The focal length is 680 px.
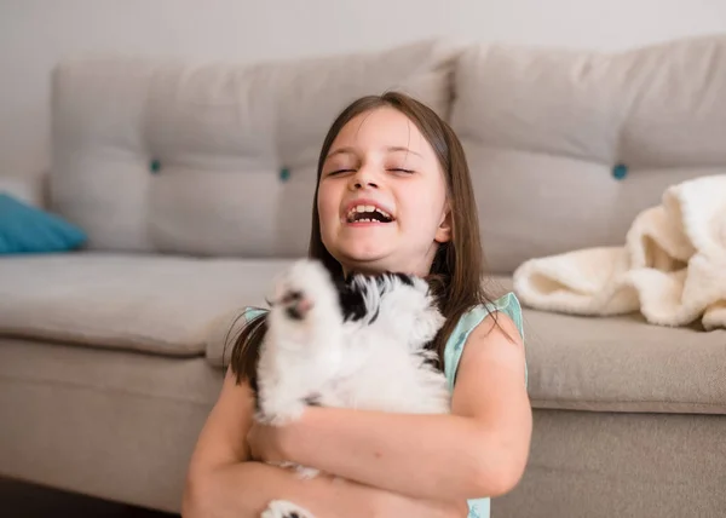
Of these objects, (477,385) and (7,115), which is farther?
(7,115)

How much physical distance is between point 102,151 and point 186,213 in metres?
0.37

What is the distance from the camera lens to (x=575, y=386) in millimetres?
899

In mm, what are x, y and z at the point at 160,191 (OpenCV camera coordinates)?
(-607, -201, 2029)

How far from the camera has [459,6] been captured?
6.46ft

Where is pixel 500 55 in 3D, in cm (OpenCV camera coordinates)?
(33, -49, 161)

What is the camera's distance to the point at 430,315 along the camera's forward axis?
76cm

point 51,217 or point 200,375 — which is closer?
point 200,375

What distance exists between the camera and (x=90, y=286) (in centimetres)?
140

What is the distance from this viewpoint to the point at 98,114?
2.10 meters

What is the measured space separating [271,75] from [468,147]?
26.4 inches

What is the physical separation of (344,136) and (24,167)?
2.27 m

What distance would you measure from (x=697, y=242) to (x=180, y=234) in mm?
1398

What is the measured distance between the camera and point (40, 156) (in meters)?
2.68

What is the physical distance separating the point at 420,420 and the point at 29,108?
102 inches

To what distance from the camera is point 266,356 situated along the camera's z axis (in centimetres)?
60

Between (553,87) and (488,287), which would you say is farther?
(553,87)

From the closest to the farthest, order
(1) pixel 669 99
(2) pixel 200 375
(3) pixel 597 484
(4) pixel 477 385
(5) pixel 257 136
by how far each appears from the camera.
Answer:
(4) pixel 477 385
(3) pixel 597 484
(2) pixel 200 375
(1) pixel 669 99
(5) pixel 257 136

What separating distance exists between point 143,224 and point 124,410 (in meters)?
0.95

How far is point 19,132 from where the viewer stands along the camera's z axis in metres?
2.72

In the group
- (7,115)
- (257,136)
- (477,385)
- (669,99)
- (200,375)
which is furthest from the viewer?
(7,115)

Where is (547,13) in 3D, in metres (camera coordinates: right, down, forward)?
(0.51, -0.68, 1.87)

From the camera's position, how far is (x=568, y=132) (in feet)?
4.96
